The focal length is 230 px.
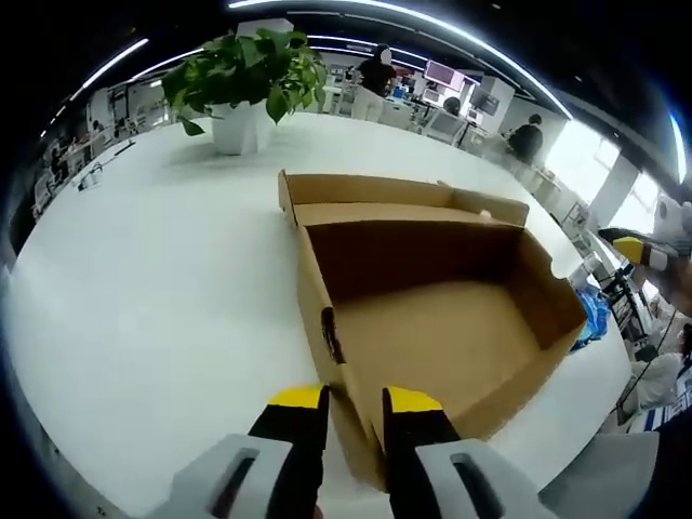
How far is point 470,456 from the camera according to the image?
0.047 metres

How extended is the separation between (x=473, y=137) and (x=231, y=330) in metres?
3.615

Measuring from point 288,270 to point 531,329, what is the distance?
0.306 meters

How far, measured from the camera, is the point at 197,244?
8.81 inches

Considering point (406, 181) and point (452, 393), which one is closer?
point (452, 393)

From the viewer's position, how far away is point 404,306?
21.0cm

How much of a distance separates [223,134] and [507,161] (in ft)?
10.919

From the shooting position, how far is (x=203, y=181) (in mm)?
311

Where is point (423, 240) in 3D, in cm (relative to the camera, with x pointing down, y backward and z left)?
(-3.6, -19.1, -5.9)

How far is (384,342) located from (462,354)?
0.077 metres

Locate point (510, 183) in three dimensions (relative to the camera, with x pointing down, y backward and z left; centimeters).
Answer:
(-44.5, -78.4, -69.8)

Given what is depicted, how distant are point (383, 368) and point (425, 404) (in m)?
0.085

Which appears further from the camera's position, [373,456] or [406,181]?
[406,181]

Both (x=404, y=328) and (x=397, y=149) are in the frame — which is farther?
(x=397, y=149)

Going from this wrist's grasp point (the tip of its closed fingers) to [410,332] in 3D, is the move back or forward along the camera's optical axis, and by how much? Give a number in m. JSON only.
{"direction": "forward", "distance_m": 0.069}

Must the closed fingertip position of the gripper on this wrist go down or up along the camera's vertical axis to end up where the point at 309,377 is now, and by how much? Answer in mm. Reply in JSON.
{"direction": "down", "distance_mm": 26}

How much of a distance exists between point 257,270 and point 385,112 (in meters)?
2.897

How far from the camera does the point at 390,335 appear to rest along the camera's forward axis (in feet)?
0.614

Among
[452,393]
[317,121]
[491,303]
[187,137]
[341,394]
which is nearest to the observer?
[341,394]

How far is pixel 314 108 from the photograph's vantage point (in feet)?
7.312

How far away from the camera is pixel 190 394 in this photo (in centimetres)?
13.0

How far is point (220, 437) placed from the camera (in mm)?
118

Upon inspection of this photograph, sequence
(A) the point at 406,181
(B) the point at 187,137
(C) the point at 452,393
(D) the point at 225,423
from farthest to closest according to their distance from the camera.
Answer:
1. (B) the point at 187,137
2. (A) the point at 406,181
3. (C) the point at 452,393
4. (D) the point at 225,423

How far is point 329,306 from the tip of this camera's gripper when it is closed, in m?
0.044

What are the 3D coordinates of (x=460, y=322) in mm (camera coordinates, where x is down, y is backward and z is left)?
(42, -211, -105)

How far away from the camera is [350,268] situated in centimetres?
18.2

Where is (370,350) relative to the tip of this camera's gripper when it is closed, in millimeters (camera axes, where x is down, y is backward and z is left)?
(4, -51, -14)
